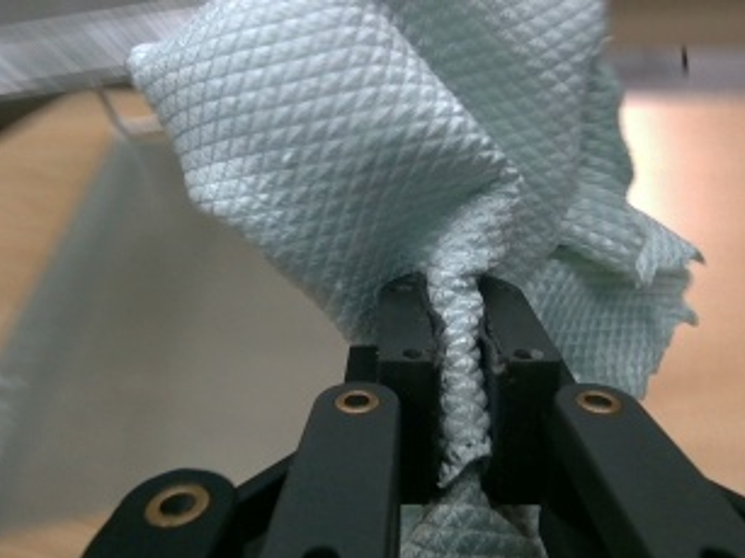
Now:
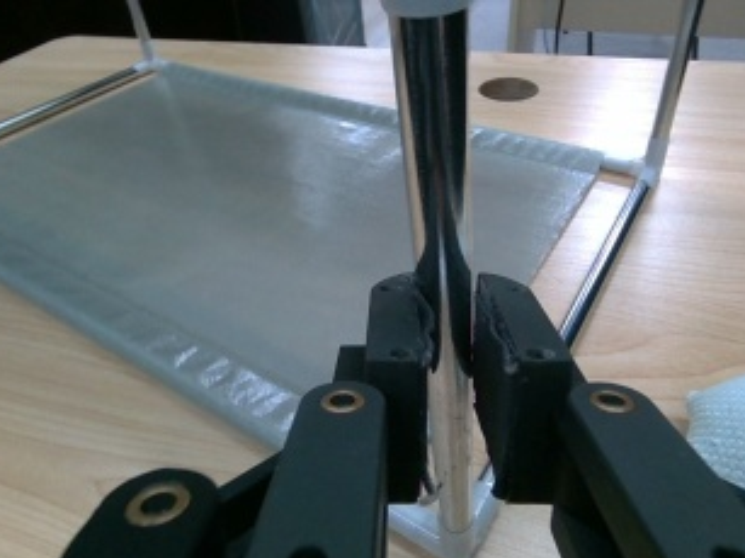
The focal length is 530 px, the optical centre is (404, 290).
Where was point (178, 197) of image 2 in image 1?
[196, 253]
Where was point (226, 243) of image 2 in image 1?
[242, 296]
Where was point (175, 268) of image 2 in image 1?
[198, 320]
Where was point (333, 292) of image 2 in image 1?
[336, 338]
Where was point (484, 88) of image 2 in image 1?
hidden
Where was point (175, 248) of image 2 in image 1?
[197, 302]
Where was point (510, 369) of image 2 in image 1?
on the gripper
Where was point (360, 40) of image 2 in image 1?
hidden
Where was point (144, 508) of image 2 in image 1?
on the gripper
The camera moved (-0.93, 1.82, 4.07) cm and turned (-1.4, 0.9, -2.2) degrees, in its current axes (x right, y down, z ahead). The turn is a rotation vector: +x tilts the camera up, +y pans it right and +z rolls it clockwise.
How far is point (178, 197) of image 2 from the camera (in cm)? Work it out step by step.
Same point in image 1: (196, 253)
Lens distortion: small
With the camera's turn undone = (196, 253) rotated by (1.4, -0.9, 2.2) degrees = (188, 231)
Disparity in y = 231 − 197 = 34 px
Pixels from centre = 231 − 290 = -59 px
Depth = (focal length × move down − pixels from centre × move ahead) / disparity = (530 × 1.82 − (-59) × 4.07) / 34 = (964.6 − (-240.13)) / 34 = 1204.73 / 34 = 35.4 cm
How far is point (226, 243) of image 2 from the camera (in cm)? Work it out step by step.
Same point in image 1: (242, 296)
Lens distortion: small
With the camera's turn undone = (242, 296) rotated by (1.4, -0.9, 2.2) degrees = (233, 277)
Disparity in y = 277 − 243 = 34 px
Pixels from centre = 277 − 290 = -13 px
Depth = (focal length × move down − pixels from centre × move ahead) / disparity = (530 × 1.82 − (-13) × 4.07) / 34 = (964.6 − (-52.91)) / 34 = 1017.51 / 34 = 29.9 cm
